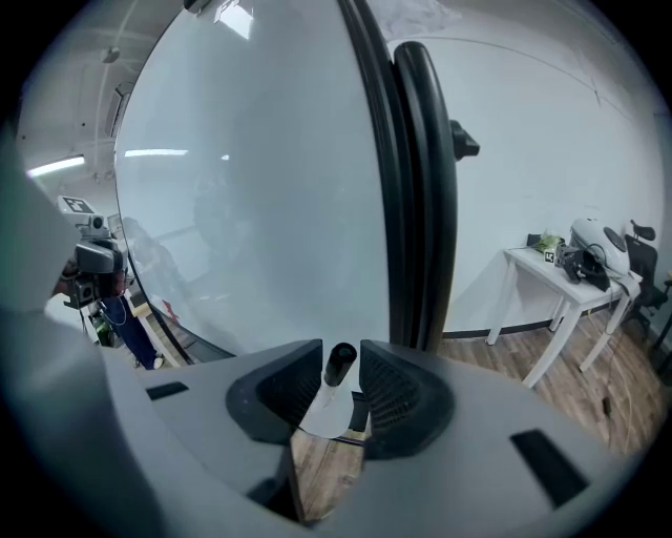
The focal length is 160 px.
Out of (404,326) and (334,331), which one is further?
(334,331)

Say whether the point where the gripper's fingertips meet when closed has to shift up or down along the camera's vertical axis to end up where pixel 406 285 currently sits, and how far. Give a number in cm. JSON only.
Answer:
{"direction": "up", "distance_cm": 4.0}

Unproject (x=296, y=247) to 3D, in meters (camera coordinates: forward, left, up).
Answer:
(0.122, 0.033, 0.014)

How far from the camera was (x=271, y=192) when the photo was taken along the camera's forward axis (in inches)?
4.32

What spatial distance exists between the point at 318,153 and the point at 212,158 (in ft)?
0.379

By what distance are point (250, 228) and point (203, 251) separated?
10.2 cm

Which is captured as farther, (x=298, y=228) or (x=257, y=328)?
(x=257, y=328)

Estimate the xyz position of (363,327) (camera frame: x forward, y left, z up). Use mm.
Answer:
(133, -22, -55)

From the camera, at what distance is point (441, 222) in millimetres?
75

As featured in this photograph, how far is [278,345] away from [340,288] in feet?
0.435

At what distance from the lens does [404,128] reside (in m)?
0.066

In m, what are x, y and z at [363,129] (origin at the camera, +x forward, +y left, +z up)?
(0.077, -0.015, 0.081)

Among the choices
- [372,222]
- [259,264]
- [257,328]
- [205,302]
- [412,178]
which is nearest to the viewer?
[412,178]

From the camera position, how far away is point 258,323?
18.1 centimetres

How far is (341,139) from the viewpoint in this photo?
8.3cm

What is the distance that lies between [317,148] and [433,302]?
126 millimetres

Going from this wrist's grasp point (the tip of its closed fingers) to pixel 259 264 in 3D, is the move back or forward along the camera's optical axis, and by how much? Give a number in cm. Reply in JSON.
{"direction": "forward", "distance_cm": 3.5}

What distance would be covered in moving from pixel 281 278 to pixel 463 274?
481 millimetres

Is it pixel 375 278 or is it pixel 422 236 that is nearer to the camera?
pixel 422 236

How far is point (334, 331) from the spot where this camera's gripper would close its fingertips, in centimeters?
4.1

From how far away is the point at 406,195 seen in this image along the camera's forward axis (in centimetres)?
8.1

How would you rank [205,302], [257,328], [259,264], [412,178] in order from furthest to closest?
1. [205,302]
2. [257,328]
3. [259,264]
4. [412,178]

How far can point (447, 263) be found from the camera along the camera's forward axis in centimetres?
8.2

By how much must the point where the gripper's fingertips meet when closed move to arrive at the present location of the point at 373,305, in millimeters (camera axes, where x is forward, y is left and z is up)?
(15, -34, 21)

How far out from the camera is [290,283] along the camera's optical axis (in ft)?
0.454

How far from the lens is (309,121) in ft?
0.269
